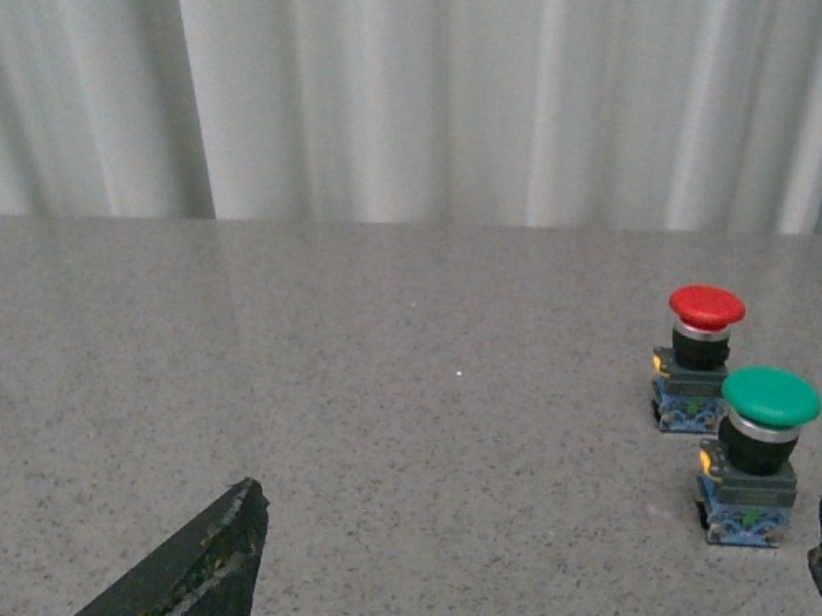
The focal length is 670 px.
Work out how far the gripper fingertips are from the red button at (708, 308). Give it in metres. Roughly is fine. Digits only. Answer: 0.26
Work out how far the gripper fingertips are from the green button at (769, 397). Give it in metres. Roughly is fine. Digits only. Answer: 0.20
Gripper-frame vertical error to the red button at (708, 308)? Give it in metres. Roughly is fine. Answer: 0.08 down
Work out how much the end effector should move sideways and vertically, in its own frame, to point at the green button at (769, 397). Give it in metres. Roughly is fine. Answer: 0.11 to the right, 0.08 down
